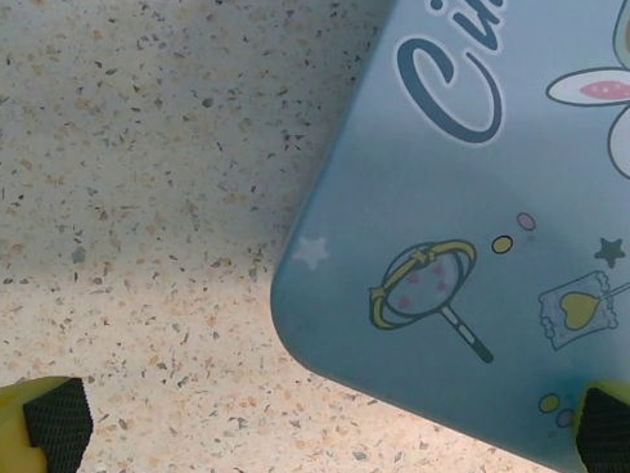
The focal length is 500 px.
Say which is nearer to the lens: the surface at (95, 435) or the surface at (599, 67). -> The surface at (599, 67)
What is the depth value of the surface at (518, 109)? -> 91 mm
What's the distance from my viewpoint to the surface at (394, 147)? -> 89 mm
